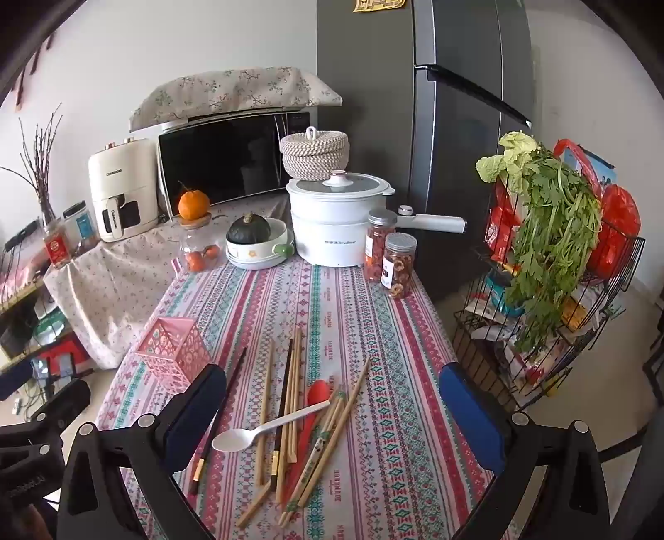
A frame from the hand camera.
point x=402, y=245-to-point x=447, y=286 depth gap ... 0.510m.
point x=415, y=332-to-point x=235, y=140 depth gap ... 0.154m.
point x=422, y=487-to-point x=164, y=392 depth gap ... 0.103m.
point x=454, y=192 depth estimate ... 0.662m.
